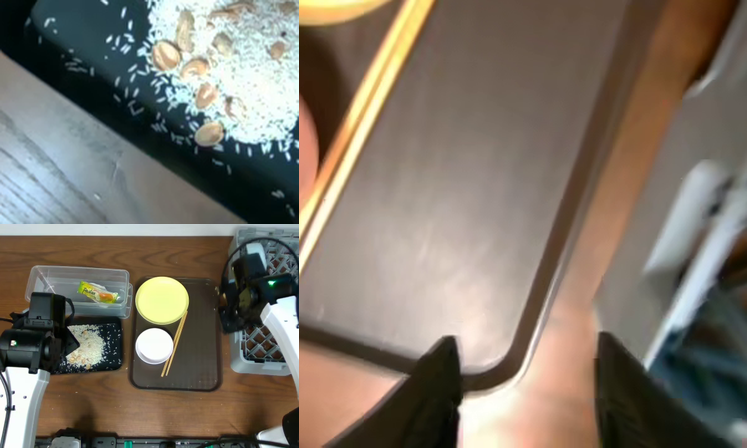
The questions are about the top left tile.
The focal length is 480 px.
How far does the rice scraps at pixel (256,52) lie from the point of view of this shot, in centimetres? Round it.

31

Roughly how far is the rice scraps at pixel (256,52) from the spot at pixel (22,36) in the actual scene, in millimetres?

155

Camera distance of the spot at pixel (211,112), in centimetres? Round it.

32

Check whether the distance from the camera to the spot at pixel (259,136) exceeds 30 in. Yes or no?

No

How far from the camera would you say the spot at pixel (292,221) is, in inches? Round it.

13

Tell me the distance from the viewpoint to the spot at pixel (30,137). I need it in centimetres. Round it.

33

